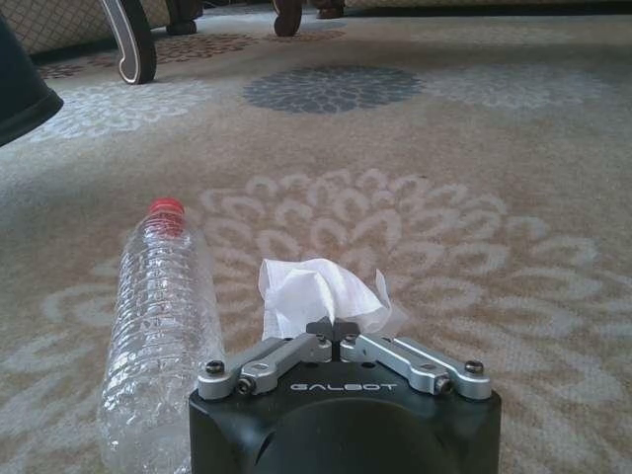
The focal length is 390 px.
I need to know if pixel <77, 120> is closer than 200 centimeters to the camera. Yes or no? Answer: Yes
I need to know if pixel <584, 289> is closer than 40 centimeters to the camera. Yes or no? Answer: Yes
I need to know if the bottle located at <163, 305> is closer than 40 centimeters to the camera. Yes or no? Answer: Yes
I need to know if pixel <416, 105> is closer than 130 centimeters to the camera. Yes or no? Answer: Yes
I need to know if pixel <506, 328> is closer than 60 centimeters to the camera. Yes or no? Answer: Yes
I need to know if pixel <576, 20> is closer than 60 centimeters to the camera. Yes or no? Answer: No
